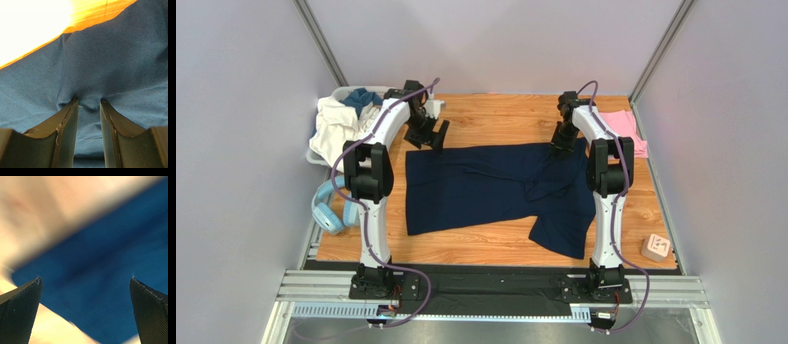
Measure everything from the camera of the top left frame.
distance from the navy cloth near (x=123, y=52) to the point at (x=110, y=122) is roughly 53 millimeters
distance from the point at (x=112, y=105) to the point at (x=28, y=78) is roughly 81 millimeters
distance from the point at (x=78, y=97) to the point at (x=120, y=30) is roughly 67 millimeters
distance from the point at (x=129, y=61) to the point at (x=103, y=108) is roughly 41 millimeters
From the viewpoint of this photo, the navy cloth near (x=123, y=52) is 110 millimeters away.
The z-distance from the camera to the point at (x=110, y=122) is 86 millimeters.
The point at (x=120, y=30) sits 101 millimeters from the camera.
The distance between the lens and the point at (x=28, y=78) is 131 millimeters.
